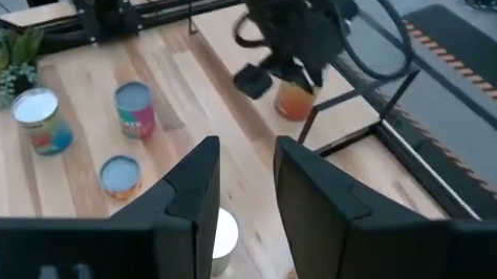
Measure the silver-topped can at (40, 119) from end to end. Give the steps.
Actual span ≈ 11.5 cm
Edges: (26, 90), (57, 152)
Apparent span = sqrt((57 - 26)^2 + (152 - 90)^2) = 69 px
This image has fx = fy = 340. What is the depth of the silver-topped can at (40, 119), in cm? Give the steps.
Depth = focal length * actual span / apparent span = 340 * 11.5 / 69 = 56.7 cm
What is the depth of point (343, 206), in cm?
6.2
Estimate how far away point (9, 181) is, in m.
0.54
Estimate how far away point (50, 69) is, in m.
0.71
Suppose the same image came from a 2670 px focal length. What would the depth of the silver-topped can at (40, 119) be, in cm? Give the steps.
Depth = focal length * actual span / apparent span = 2670 * 11.5 / 69 = 445.0 cm
